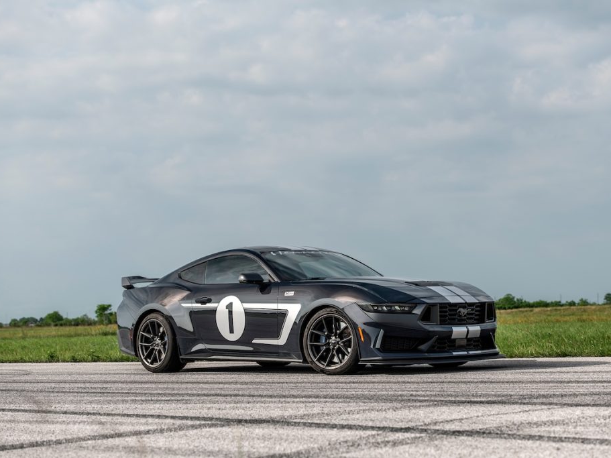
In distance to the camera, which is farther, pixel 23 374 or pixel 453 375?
pixel 23 374

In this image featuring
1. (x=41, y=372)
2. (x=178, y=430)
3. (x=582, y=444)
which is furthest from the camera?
(x=41, y=372)

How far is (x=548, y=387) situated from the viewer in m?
7.15

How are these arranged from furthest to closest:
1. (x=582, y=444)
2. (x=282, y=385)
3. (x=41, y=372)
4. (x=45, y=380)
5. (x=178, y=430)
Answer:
(x=41, y=372)
(x=45, y=380)
(x=282, y=385)
(x=178, y=430)
(x=582, y=444)

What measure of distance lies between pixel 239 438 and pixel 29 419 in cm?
200

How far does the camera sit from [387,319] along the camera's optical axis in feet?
30.1

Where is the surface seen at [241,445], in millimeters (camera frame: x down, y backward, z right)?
(1110, -4632, -330)

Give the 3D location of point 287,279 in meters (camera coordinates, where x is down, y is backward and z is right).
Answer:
(0.57, -10.24, -0.21)

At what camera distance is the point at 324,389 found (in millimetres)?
7585

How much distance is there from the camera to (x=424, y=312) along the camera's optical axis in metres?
9.24

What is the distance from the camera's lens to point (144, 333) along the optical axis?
449 inches

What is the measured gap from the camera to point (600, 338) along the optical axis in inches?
552

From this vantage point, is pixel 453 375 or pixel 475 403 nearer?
pixel 475 403

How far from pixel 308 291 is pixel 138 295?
2874 millimetres

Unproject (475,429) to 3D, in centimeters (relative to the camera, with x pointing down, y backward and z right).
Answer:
(109, -488, 92)

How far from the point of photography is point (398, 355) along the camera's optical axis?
914 centimetres

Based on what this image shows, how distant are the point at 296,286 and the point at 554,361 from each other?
10.8 feet

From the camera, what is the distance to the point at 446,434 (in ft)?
15.6

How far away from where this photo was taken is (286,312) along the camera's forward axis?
9.88 meters

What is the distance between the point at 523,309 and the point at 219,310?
64.7 m

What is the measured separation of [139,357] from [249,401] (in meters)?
4.92

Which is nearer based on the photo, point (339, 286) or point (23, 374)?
point (339, 286)

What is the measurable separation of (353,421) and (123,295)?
7.17m
